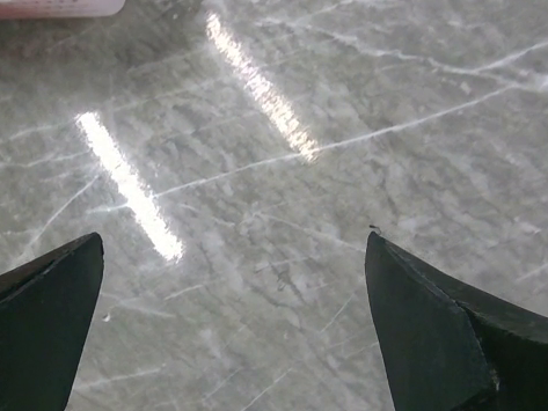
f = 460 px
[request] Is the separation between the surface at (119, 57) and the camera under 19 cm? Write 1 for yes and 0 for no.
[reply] 0
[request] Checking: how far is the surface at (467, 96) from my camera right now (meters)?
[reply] 0.330 m
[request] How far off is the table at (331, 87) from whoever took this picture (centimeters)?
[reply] 34.1 cm
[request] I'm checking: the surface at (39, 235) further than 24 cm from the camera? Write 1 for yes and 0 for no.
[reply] 1
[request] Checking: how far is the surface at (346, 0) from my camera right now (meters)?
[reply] 0.348 m
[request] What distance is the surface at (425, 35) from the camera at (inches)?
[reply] 13.3 in
